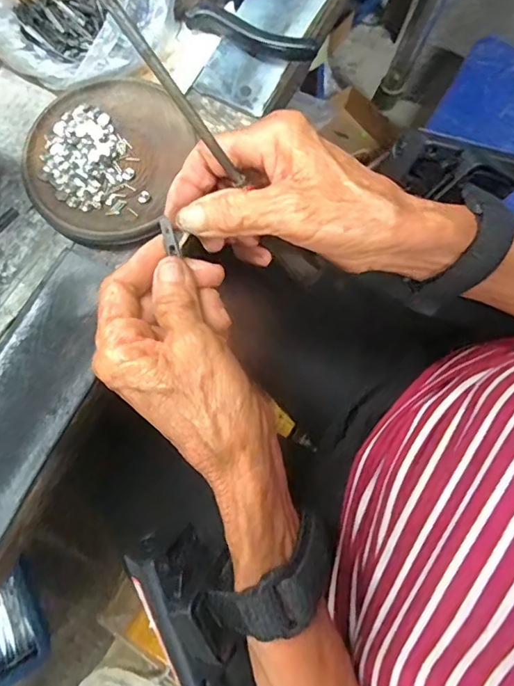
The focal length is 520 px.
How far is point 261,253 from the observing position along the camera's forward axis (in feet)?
0.879

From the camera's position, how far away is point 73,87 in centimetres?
32.4

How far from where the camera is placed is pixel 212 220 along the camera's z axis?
241 millimetres

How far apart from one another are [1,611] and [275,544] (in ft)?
2.396

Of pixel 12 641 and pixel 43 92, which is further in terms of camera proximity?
pixel 12 641

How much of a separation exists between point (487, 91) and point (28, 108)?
3.096 ft

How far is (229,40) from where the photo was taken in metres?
0.343

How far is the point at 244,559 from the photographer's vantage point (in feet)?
0.733

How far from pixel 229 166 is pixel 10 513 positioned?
214mm

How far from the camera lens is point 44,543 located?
82.5cm

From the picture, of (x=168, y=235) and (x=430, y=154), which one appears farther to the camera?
(x=430, y=154)

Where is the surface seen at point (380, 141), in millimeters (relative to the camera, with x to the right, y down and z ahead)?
(249, -416, 1068)

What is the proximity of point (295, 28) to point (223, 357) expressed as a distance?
0.263 m

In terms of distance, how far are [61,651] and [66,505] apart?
20.9cm

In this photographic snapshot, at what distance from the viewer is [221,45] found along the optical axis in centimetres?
34.4

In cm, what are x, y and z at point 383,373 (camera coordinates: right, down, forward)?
(9.5, 2.2, 41.5)

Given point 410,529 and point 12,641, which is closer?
point 410,529

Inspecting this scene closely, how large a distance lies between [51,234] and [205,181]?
12.2 cm

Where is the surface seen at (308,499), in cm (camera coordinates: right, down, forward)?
(4.1, 13.3, 46.3)

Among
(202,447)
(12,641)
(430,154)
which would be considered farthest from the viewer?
(12,641)

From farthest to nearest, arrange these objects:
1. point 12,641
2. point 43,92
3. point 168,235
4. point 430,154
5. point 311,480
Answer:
point 12,641 → point 311,480 → point 43,92 → point 430,154 → point 168,235

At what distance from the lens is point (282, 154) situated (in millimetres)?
231

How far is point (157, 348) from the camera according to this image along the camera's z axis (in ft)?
0.751
